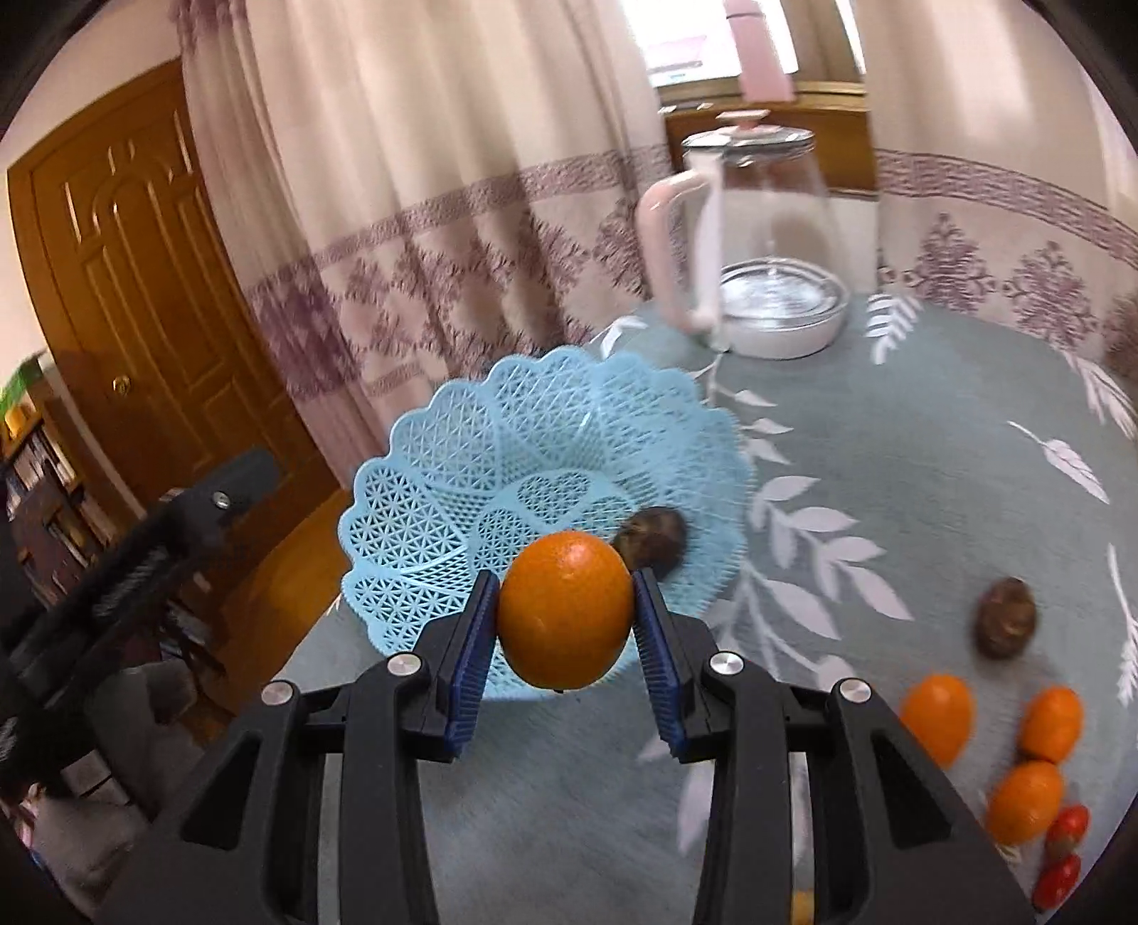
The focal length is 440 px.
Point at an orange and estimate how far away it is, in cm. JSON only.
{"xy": [567, 589], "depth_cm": 10.3}
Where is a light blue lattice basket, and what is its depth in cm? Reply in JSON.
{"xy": [567, 438], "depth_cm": 29.3}
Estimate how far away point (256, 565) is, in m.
1.504
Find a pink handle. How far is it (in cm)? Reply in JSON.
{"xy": [653, 213], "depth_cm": 26.6}
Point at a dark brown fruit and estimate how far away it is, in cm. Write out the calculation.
Pixel: (653, 538)
Endpoints: (631, 515), (676, 567)
Apparent size = √((676 - 631)² + (567 - 515)²) = 69 px
Real size ≈ 3.4 cm
Distance = focal length · real size / apparent size = 440 · 3.4 / 69 = 21.7 cm
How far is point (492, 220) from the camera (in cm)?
59.0
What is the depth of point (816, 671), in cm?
16.0
